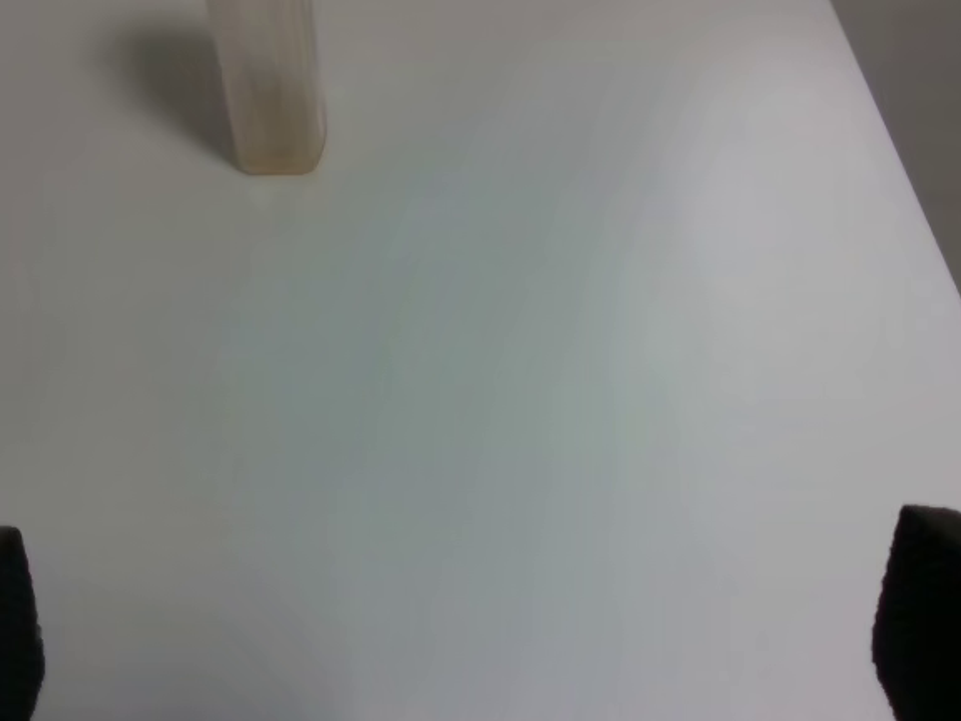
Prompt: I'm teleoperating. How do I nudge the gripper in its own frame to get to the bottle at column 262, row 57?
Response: left by 7.7 centimetres; up by 2.9 centimetres; forward by 36.1 centimetres

